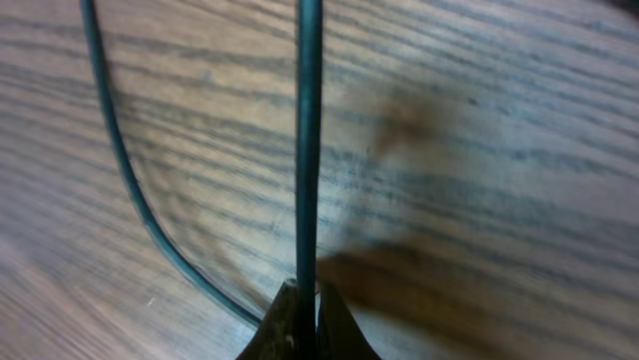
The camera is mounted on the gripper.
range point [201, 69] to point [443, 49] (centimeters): 8.0
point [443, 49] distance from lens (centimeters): 9.3
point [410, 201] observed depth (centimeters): 9.8
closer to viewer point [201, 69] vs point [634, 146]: point [634, 146]
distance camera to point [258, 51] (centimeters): 10.8
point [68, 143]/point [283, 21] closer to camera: point [283, 21]
